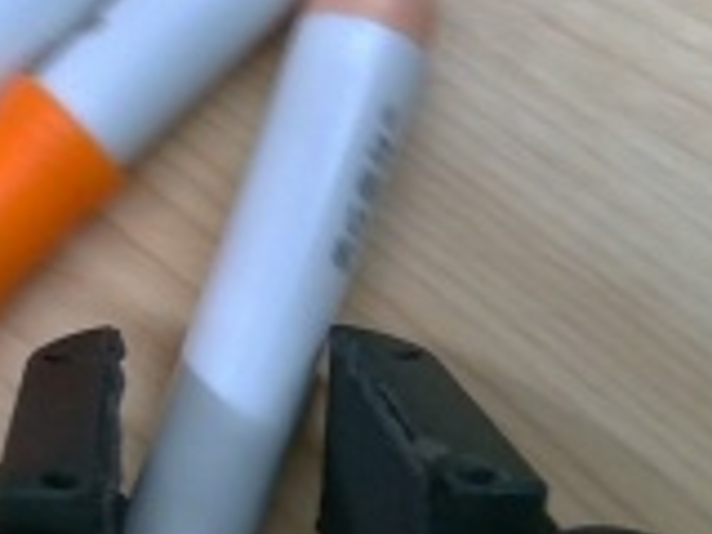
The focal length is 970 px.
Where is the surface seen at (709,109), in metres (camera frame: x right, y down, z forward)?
(0.038, -0.017, 0.122)

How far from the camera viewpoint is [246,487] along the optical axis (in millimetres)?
101

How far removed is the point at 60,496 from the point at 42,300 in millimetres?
53

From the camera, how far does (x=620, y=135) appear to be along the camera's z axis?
121 millimetres

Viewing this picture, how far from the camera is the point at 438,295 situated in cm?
11.7

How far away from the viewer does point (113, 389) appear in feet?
0.267

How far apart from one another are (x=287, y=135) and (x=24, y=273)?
0.108ft

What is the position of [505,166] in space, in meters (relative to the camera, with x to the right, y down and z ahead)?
(0.016, -0.011, 0.119)

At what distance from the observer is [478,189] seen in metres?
0.119

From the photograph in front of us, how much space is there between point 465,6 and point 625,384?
0.156 feet

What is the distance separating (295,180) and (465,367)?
0.030m

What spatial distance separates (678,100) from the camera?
12.2 cm

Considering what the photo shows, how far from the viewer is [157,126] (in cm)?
10.7

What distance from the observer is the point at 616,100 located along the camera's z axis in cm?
12.1

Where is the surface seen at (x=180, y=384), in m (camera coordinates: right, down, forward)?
(-0.019, 0.013, 0.105)

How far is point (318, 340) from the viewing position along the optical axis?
10.8cm

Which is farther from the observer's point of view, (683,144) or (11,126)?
(683,144)
